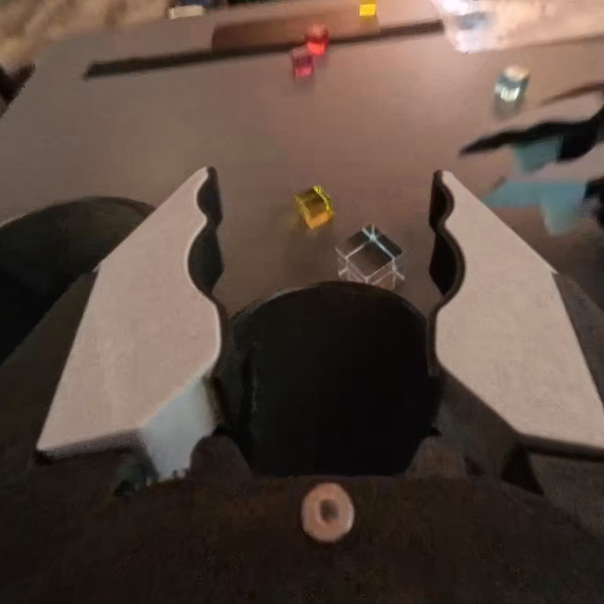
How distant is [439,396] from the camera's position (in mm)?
75

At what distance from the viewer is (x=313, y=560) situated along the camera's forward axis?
0.173 feet

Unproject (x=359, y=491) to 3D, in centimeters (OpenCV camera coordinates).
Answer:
(0.7, 2.2, 5.8)

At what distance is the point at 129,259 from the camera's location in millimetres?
97

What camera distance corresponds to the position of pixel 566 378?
71 millimetres

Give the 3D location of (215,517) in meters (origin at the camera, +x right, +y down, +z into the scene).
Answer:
(-0.010, 0.023, 0.056)

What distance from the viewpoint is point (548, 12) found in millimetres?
524

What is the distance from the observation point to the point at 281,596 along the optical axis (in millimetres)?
51

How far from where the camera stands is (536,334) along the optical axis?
3.04 inches

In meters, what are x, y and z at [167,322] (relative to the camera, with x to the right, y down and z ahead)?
(-0.024, 0.002, 0.083)

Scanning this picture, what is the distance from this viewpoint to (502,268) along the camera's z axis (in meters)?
0.09

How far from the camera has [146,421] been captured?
7.0 centimetres
